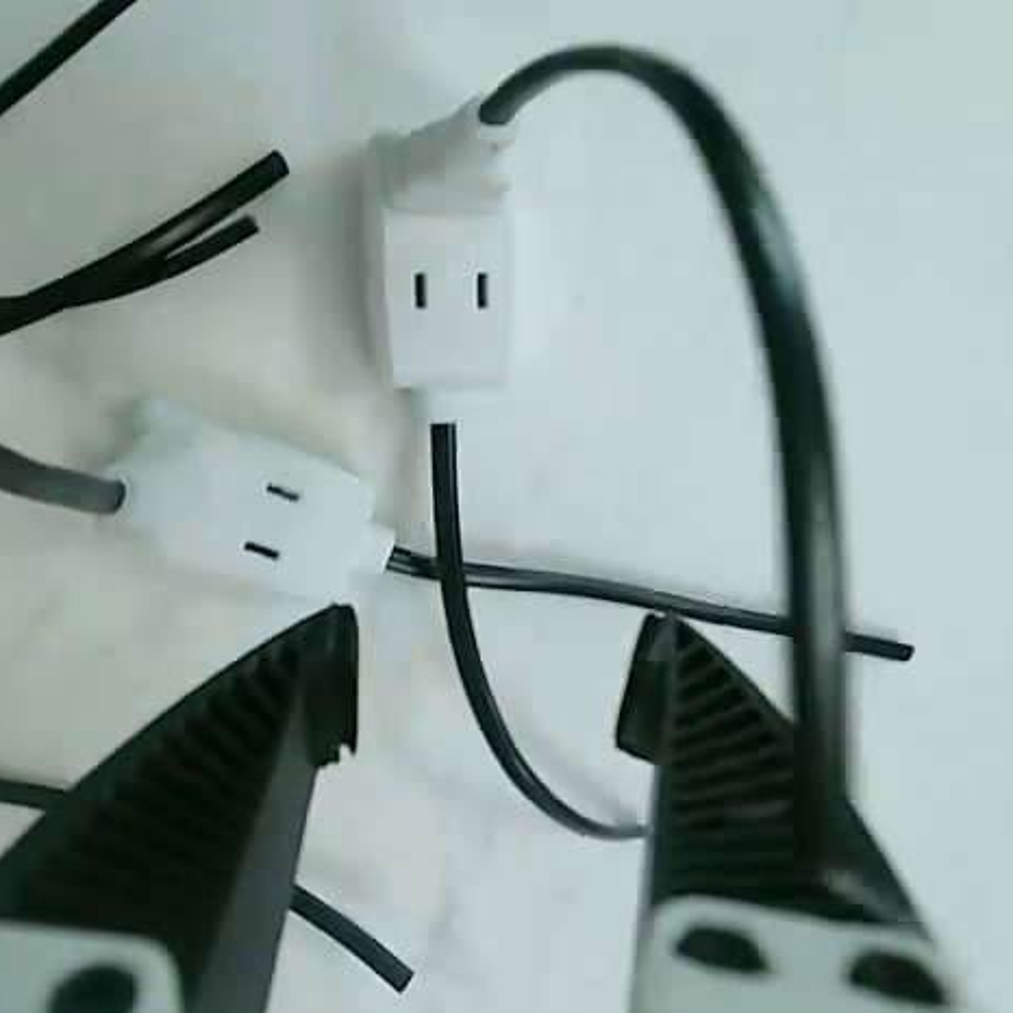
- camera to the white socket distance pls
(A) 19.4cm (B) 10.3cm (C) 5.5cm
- (A) 19.4cm
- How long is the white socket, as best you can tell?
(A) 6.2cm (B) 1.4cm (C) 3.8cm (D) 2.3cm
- (A) 6.2cm
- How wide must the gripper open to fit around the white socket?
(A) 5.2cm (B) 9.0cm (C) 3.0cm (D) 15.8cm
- (C) 3.0cm
